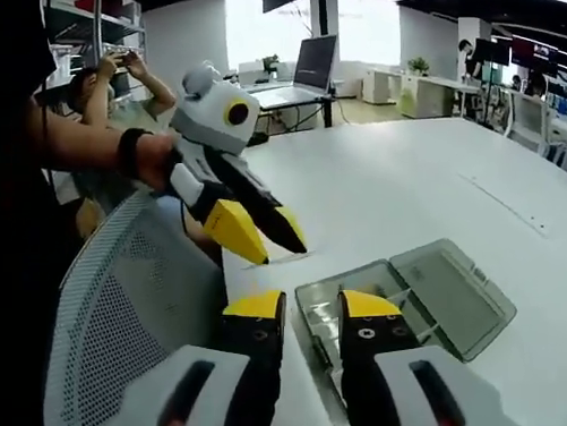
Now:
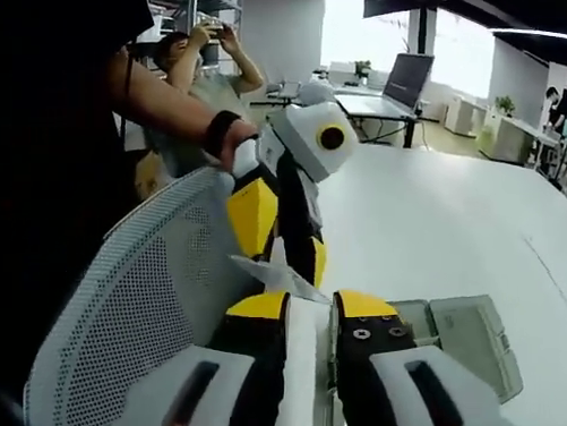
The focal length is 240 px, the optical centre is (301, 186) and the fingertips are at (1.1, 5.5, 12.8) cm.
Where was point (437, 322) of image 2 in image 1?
[404, 277]
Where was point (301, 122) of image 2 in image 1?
[204, 114]
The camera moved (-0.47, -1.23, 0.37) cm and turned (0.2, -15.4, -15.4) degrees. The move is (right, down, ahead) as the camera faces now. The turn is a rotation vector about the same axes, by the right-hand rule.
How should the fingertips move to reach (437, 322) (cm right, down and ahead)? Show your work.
Match in image 1: (404, 277)
Lens distortion: too large to triangulate
Estimated depth ≈ 20.5 cm
Right of the camera ≈ 15.2 cm
Down from the camera ≈ 15.3 cm
From the fingertips = (right, down, depth) - fingertips = (15.2, 15.3, 20.5) - (1.1, 5.5, 12.8) = (14.1, 9.8, 7.7) cm
Between the fingers? no
